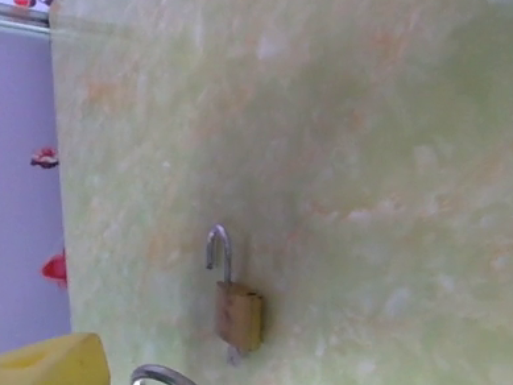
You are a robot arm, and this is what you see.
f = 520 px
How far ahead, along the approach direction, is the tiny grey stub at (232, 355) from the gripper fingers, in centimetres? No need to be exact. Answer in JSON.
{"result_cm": 22}
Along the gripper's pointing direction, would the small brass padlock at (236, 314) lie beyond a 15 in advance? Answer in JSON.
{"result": false}
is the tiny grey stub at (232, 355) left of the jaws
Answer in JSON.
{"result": true}
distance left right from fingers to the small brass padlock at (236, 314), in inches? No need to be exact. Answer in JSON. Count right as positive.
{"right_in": -2}
